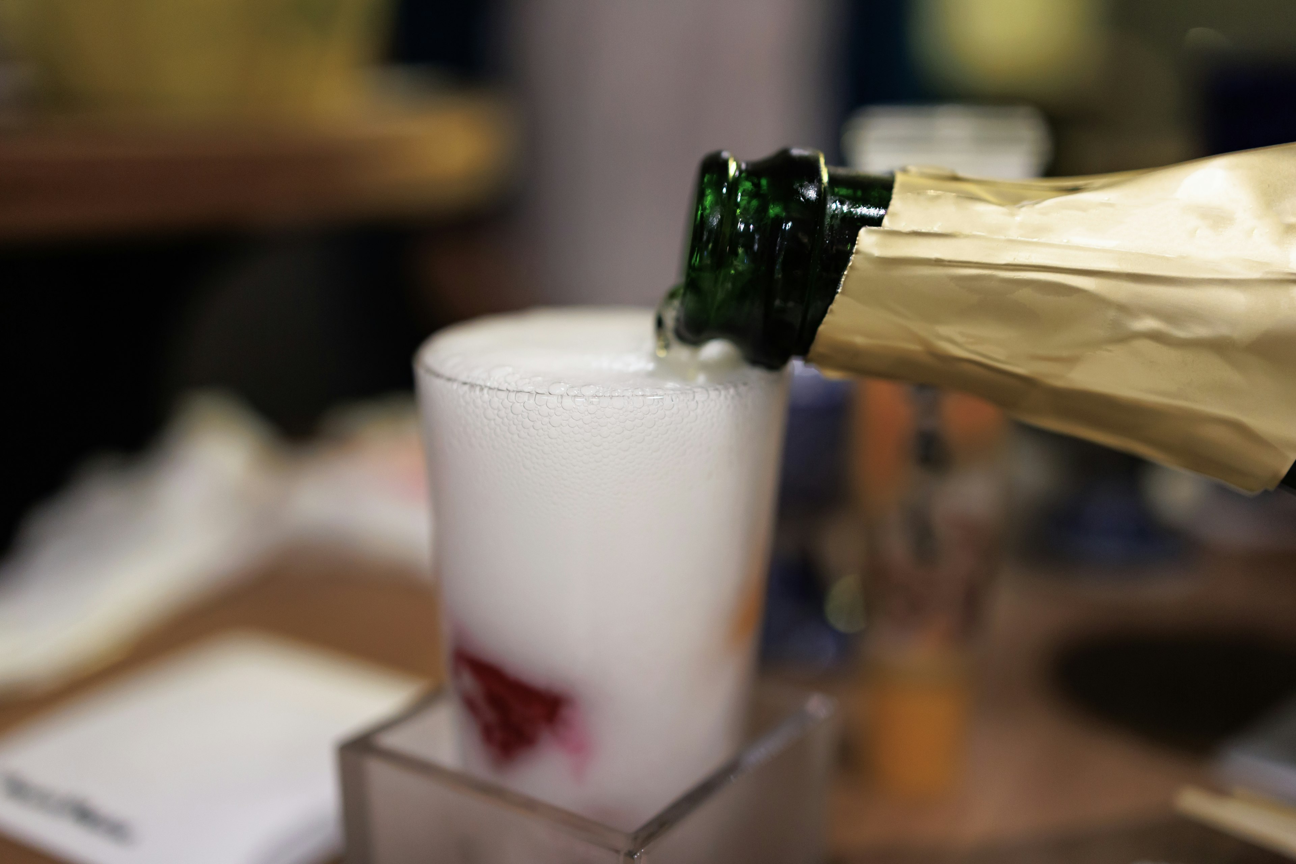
Can you estimate how wide the clear glass tumbler seen at column 595, row 553 actually is?
(1) 5.7 centimeters
(2) 3.3 centimeters
-> (1)
What distance is the clear glass tumbler seen at column 595, row 553 from the camera at?
(1) 9.8 centimeters
(2) 25.6 centimeters
(3) 15.9 centimeters
-> (2)
Please estimate the real-world length of the clear glass tumbler seen at column 595, row 553, taking its longest visible dimension.
(1) 8.8 centimeters
(2) 25.7 centimeters
(3) 15.1 centimeters
(4) 44.0 centimeters
-> (1)
Compute the real length of the glass rim seen at column 605, row 394.
(1) 11.8 centimeters
(2) 6.1 centimeters
-> (2)
What's the as-the-crow-flies distance from the green glass bottle neck seen at column 771, row 249 to the clear glass tumbler seen at column 595, row 553?
(1) 5.8 centimeters
(2) 11.4 centimeters
(3) 22.7 centimeters
-> (1)
How wide is the green glass bottle neck seen at column 771, row 249 where the fingers would close on it?
(1) 12.2 centimeters
(2) 2.8 centimeters
(3) 5.8 centimeters
(4) 25.8 centimeters
-> (2)
Depth of the green glass bottle neck seen at column 771, row 249 from the viewer?
(1) 14.1 centimeters
(2) 4.5 centimeters
(3) 7.9 centimeters
(4) 24.9 centimeters
-> (4)
